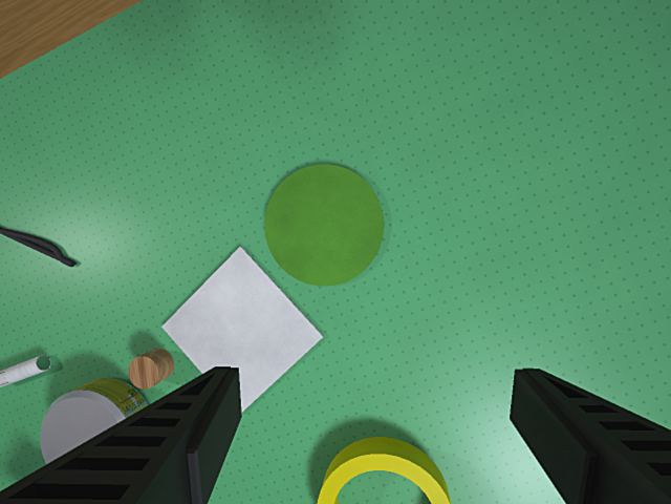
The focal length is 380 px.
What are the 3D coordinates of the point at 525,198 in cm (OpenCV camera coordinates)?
(13.8, -3.8, 27.9)

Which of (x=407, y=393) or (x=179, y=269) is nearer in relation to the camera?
(x=407, y=393)

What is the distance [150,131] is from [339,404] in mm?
274

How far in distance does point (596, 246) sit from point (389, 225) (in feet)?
0.479

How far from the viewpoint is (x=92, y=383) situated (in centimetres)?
32.3

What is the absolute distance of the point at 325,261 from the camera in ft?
0.985

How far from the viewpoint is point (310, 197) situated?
0.985 ft

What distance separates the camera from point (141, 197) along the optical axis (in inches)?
12.91

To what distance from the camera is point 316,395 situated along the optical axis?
31.0 cm

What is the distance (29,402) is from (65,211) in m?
0.180

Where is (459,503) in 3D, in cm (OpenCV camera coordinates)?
(9.5, 19.3, 29.6)

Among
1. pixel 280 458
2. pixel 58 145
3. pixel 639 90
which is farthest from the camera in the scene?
pixel 58 145

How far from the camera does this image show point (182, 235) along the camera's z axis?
0.323m

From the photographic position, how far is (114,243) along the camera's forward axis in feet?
1.094

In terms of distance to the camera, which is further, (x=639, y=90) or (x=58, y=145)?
(x=58, y=145)

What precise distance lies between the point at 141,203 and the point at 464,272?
27.2cm

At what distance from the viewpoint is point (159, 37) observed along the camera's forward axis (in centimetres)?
31.9
